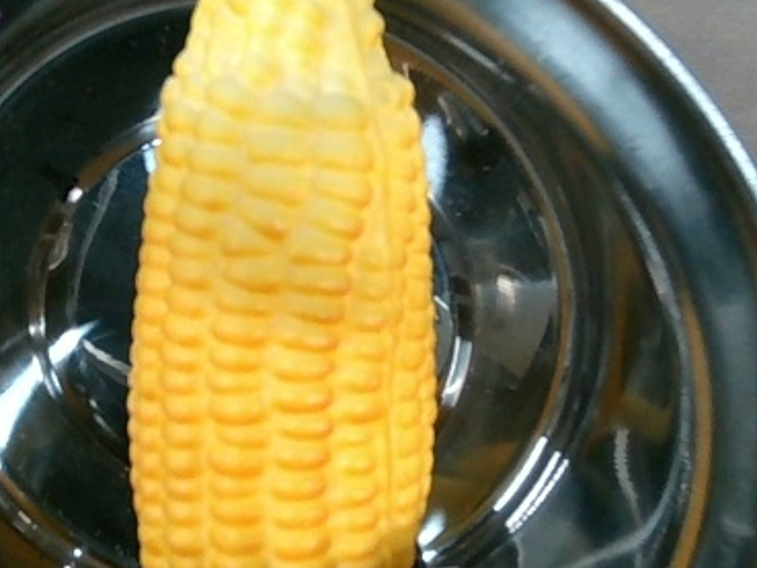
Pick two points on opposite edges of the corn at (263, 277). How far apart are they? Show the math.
True size ≈ 4.0 cm
Edges: (136, 277), (431, 277)
Size in pixels = 431 - 136 = 295 px
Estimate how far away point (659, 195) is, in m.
0.135
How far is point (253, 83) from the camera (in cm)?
9.5
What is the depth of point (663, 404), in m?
0.172
